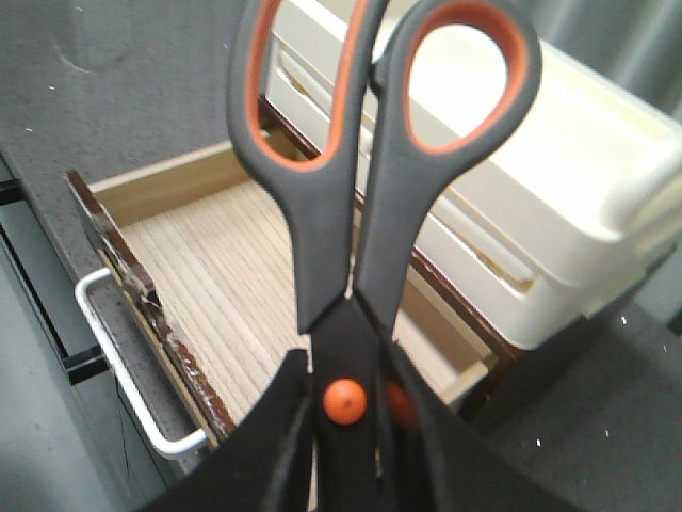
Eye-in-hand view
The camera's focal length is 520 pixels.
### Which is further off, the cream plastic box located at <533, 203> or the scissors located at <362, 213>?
The cream plastic box

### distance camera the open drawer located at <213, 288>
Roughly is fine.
464 millimeters

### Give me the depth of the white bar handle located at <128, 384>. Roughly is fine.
362 millimeters

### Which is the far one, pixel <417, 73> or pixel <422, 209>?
Pixel <417, 73>

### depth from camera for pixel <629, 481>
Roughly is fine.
553 millimeters

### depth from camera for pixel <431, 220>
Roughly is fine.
394 millimeters

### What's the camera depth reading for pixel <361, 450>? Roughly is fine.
111 millimeters

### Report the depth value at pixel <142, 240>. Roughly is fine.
485 millimeters

